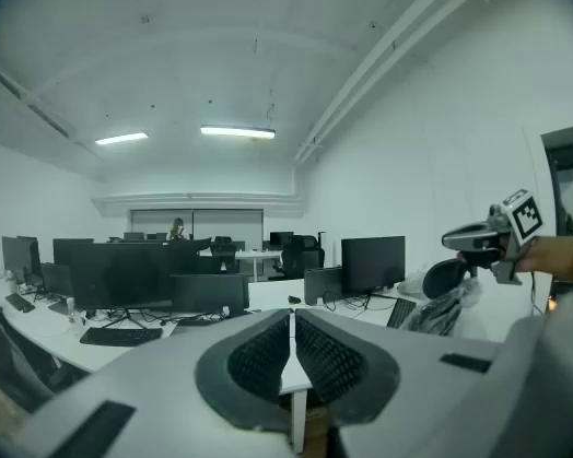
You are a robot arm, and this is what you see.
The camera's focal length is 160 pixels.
**Can you tell how far the surface at x=277, y=250 is from the camera?
A. 1490cm B. 767cm C. 203cm D. 395cm**
D

**What's the z-distance of the surface at x=372, y=185 from the camera?
A. 190cm B. 100cm**
A

**Which lies at a shorter distance from the camera: the surface at x=301, y=281 or the surface at x=145, y=204?
A. the surface at x=145, y=204 B. the surface at x=301, y=281**
B

**Need depth of the surface at x=241, y=124 from the camera.
A. 150cm B. 292cm C. 77cm D. 40cm**
B

**Range to the surface at x=337, y=237?
A. 479cm B. 272cm**
B

**Check: the surface at x=376, y=281 nearer than 200cm to camera?
A. No B. Yes**
B

**Checking: how far is the surface at x=241, y=124 from the surface at x=376, y=281?
A. 348cm B. 1645cm C. 757cm D. 3574cm**
A

**Distance between the surface at x=301, y=281 and the surface at x=145, y=204 please
A. 719cm B. 431cm**
B

